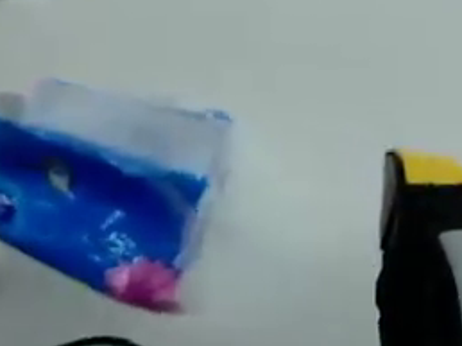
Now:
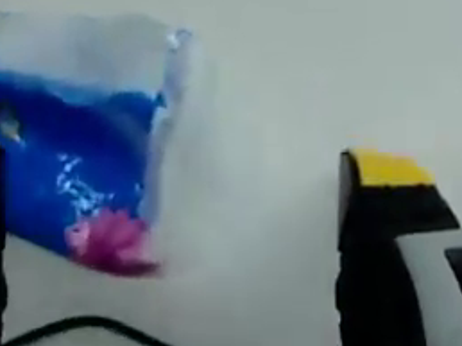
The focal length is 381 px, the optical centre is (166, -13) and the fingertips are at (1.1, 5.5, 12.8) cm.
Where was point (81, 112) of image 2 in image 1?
[135, 180]
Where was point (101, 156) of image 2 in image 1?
[143, 215]
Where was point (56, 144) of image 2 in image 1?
[103, 200]
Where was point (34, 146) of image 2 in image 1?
[82, 199]
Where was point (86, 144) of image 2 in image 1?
[131, 203]
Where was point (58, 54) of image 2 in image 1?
[114, 128]
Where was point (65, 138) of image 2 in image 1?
[112, 197]
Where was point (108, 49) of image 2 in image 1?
[164, 132]
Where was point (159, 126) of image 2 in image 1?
[204, 202]
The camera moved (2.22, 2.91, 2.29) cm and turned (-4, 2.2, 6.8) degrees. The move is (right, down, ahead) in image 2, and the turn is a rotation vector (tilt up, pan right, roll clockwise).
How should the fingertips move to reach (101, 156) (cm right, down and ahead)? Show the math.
Same point in image 1: (143, 215)
Lens distortion: too large to triangulate
Estimated depth ~ 13.7 cm
Right of the camera ~ -2.6 cm
Down from the camera ~ 6.6 cm
From the fingertips = (right, down, depth) - fingertips = (-2.6, 6.6, 13.7) - (1.1, 5.5, 12.8) = (-3.7, 1.1, 0.9) cm
Would the fingertips close on that exact spot? maybe
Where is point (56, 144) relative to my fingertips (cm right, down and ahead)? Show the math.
Same point in image 1: (103, 200)
Lens distortion: too large to triangulate
Estimated depth ~ 14.6 cm
Right of the camera ~ -4.6 cm
Down from the camera ~ 6.6 cm
From the fingertips = (right, down, depth) - fingertips = (-4.6, 6.6, 14.6) - (1.1, 5.5, 12.8) = (-5.7, 1.1, 1.8) cm
Would the fingertips close on that exact spot? no
